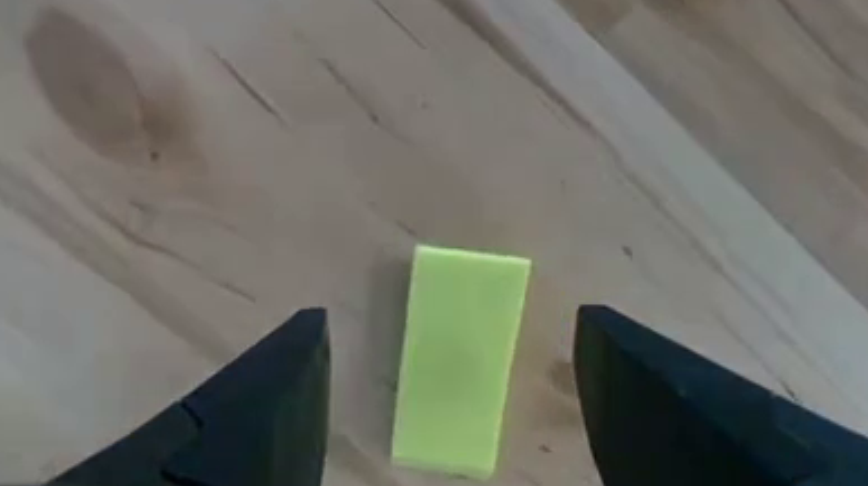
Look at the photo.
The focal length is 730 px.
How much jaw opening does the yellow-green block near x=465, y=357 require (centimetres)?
2.0 centimetres
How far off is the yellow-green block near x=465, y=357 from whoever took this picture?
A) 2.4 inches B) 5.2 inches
B) 5.2 inches
